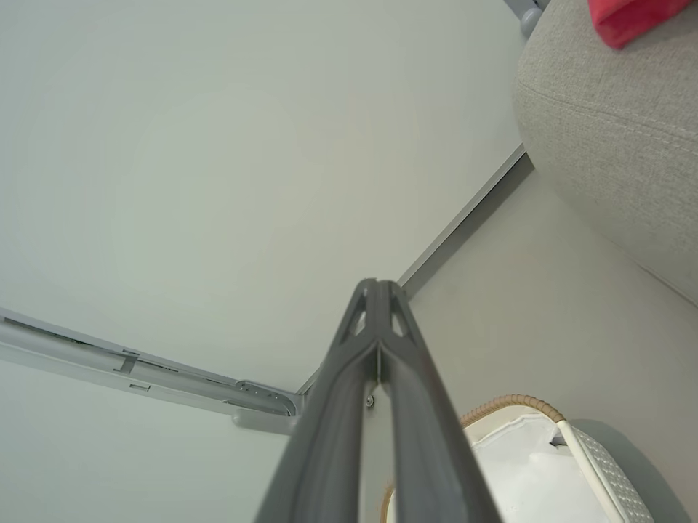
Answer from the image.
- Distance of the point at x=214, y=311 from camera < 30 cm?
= no
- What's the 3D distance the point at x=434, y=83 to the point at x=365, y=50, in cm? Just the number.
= 12.6
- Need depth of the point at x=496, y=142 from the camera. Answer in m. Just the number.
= 0.649
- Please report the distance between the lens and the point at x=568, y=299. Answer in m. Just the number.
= 0.533
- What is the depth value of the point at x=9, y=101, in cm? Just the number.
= 50.8
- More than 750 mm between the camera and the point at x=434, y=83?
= no
